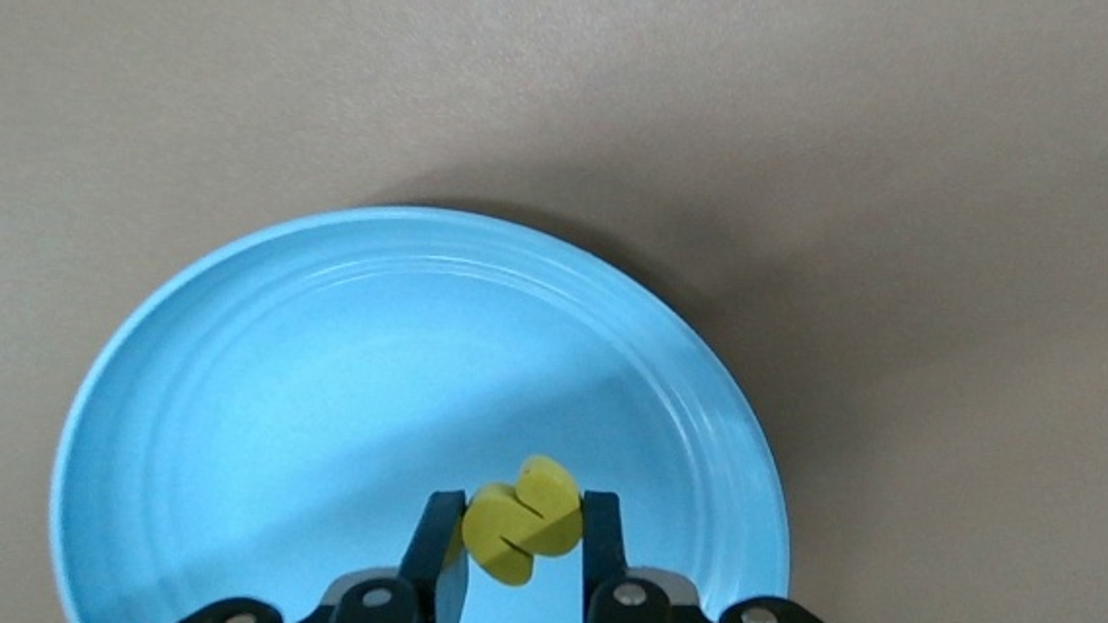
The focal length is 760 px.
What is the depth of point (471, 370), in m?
0.207
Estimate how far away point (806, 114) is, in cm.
19.8
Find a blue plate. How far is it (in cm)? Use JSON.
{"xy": [352, 364], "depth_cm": 20.9}
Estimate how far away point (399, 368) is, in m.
0.208
